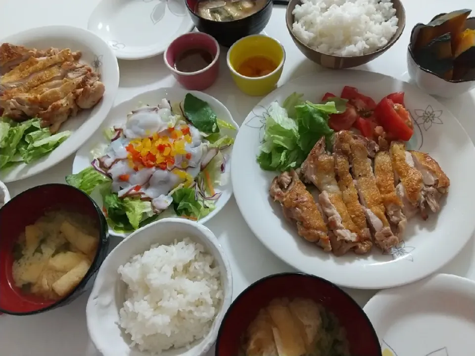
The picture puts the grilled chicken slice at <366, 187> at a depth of 0.563 m.
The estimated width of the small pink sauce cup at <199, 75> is 0.067 m.
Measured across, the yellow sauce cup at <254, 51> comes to 0.068 m.
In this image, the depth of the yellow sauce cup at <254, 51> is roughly 0.647 m.
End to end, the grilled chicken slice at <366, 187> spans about 0.123 m.
